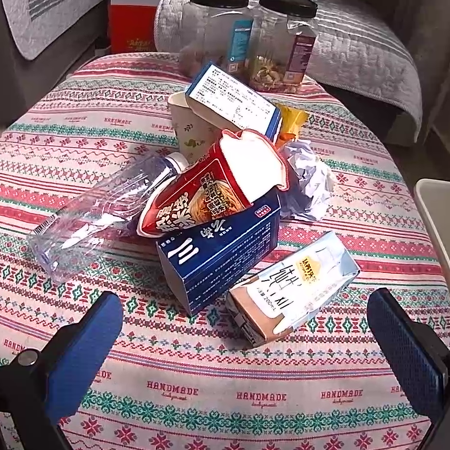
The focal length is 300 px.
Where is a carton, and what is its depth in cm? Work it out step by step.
Pixel: (290, 292)
Endpoints: (277, 262), (311, 318)
Span in the image = √((311 − 277)² + (318 − 262)²) = 66 px
True span ≈ 5.5 cm
Distance from the camera = focal length × true span ÷ span in the image = 300 × 5.5 ÷ 66 = 25.0 cm
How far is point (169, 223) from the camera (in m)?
0.209
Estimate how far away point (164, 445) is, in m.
0.170
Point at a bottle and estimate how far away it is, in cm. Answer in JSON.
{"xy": [91, 225], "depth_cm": 24.2}
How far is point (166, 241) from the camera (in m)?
0.224
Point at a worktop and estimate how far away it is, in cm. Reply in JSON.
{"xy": [174, 404], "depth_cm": 19.3}
